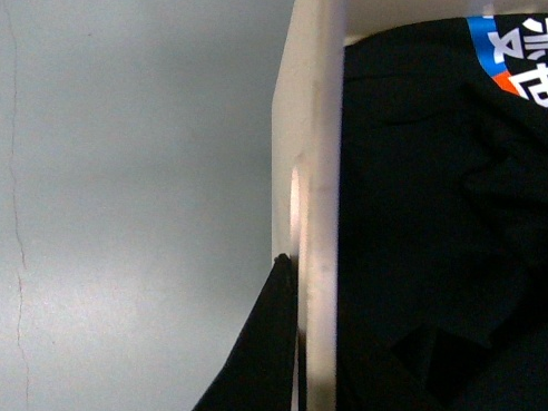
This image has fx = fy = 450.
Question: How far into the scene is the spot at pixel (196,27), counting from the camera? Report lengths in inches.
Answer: 12.9 inches

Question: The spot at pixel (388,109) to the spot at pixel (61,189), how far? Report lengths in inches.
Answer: 9.1 inches

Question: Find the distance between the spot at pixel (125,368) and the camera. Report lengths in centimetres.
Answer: 31.5 centimetres

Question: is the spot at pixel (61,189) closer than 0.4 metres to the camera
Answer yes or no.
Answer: yes

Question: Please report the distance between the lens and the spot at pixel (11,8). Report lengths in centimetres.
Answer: 31.7 centimetres

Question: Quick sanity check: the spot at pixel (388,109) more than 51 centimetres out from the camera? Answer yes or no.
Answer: no

